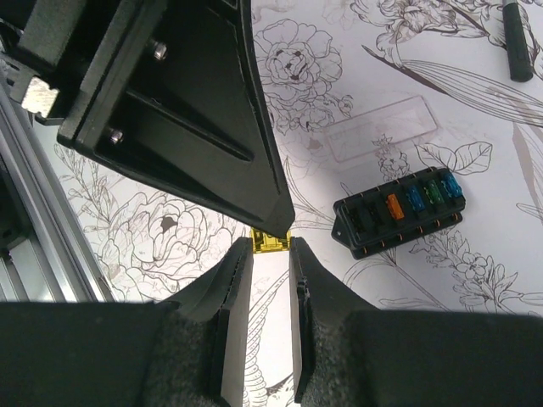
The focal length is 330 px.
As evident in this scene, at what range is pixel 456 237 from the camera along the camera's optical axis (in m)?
0.274

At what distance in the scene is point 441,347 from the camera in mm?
32

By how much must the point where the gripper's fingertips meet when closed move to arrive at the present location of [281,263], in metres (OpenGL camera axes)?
(0.012, -0.031, -0.137)

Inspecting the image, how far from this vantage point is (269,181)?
132 mm

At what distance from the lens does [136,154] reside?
0.116 metres

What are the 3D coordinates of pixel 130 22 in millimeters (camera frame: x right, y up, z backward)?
(-41, 52, -95)

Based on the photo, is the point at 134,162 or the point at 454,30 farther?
the point at 454,30

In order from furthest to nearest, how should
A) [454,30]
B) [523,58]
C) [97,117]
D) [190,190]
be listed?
[454,30] → [523,58] → [190,190] → [97,117]

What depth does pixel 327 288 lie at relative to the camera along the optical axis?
0.290ft

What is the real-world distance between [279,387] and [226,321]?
0.752ft

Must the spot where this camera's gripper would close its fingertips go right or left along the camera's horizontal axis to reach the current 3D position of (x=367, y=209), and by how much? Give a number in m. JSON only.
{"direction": "right", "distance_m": 0.079}

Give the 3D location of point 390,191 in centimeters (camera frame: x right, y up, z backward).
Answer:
(9.2, 1.1, -26.4)

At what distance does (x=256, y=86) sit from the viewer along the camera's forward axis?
0.387 feet

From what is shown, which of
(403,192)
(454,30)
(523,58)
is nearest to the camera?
(403,192)

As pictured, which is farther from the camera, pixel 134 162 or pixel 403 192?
pixel 403 192

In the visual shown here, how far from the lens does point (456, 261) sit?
0.883ft

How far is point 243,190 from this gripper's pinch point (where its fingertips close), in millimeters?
30

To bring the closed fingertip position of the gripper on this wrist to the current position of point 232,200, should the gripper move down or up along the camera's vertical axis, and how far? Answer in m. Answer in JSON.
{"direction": "up", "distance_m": 0.020}

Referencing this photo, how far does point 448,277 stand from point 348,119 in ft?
0.536

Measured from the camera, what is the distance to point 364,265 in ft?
0.908

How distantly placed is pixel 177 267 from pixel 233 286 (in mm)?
221

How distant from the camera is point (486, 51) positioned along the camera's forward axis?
0.318m

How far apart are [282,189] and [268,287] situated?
0.165 m

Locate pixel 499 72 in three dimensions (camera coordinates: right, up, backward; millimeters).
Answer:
(212, 125, -310)

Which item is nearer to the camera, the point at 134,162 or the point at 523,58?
the point at 134,162

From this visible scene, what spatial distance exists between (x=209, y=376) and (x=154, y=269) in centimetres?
25.6

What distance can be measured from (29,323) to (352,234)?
0.793 ft
